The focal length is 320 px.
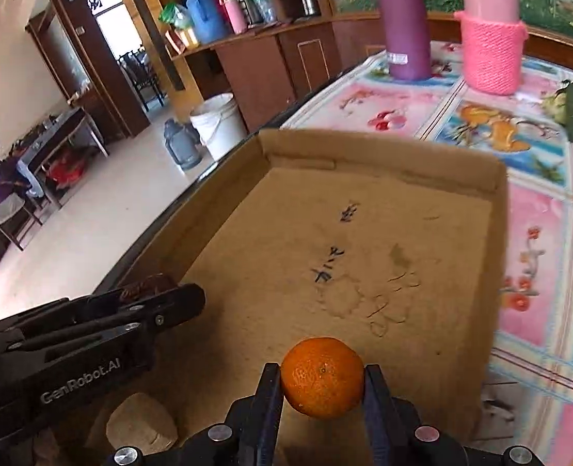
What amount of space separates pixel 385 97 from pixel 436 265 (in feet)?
0.850

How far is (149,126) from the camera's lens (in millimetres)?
3278

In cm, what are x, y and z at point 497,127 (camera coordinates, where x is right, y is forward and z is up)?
(20.5, 25.5, 11.7)

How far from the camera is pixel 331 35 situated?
1211 mm

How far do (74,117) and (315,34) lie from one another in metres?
2.983

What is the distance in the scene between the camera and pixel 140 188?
2174mm

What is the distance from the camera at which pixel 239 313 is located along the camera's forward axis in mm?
185

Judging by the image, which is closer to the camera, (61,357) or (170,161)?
(61,357)

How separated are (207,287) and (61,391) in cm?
13.8

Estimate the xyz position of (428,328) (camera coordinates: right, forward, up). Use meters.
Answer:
(0.072, 0.143, -0.047)

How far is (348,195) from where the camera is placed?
231 mm

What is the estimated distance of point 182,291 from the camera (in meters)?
0.161

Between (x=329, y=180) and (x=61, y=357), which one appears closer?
(x=61, y=357)

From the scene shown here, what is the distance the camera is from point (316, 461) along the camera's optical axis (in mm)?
114

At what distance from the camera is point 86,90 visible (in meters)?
2.972

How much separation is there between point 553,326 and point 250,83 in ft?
5.389

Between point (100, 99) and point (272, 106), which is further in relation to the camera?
point (100, 99)

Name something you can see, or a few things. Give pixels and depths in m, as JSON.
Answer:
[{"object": "small orange", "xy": [322, 377], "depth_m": 0.103}]
